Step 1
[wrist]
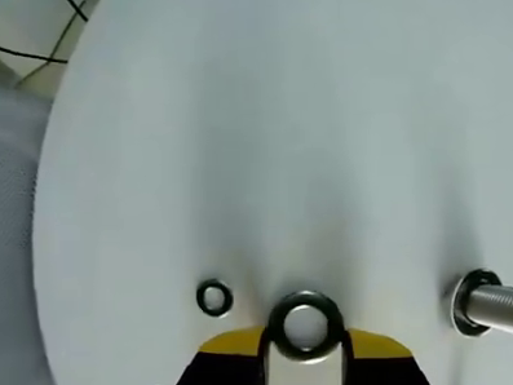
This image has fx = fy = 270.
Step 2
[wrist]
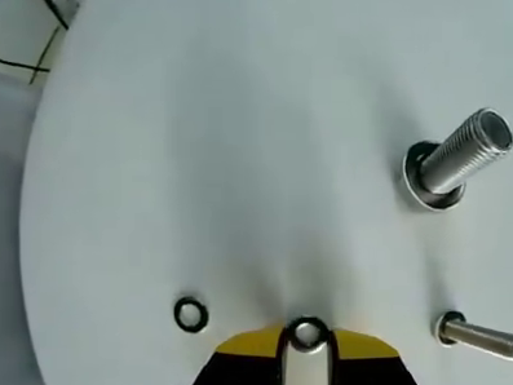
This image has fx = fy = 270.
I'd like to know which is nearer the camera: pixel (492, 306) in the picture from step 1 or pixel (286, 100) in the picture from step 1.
pixel (492, 306) in the picture from step 1

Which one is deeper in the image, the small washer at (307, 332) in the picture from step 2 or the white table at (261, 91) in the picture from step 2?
the white table

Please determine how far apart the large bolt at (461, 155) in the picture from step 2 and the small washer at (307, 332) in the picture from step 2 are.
about 10.1 centimetres

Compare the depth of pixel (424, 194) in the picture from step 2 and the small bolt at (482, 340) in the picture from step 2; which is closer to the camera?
the small bolt at (482, 340) in the picture from step 2

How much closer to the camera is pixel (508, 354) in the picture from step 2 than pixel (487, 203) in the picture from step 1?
5.8 centimetres

